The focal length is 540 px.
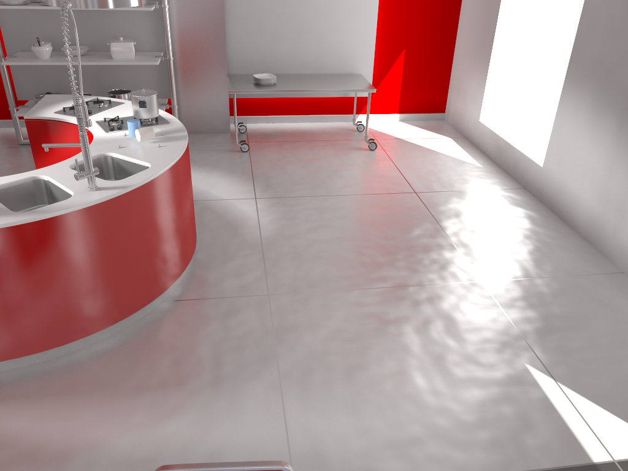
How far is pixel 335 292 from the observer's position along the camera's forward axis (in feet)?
12.0

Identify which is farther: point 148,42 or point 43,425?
point 148,42

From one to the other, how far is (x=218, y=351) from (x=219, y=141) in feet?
11.7

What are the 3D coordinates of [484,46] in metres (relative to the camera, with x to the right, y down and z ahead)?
(1.87, -2.07, 5.96)

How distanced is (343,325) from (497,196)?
8.22 ft

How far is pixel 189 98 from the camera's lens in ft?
20.3

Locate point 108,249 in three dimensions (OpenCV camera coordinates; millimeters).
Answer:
(-1112, 75, 2948)

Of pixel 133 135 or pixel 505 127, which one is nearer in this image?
pixel 133 135

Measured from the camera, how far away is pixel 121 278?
3.08 meters

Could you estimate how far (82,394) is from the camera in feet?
9.19

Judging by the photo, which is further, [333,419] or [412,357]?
[412,357]

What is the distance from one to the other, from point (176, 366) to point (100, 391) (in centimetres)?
40

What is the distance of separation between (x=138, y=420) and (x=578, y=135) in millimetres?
3894

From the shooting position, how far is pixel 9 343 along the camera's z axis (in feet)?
9.27

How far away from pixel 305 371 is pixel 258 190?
2.42 meters

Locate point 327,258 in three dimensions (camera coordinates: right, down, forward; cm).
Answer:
(10, 17, 404)

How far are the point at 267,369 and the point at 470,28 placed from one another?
4.99 m

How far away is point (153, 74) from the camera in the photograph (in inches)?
239

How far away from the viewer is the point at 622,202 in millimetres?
3965

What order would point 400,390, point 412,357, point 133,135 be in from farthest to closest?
point 133,135
point 412,357
point 400,390

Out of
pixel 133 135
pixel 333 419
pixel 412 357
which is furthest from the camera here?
pixel 133 135

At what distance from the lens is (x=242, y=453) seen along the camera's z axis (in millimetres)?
2514

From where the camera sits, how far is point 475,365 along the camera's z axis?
3.08m
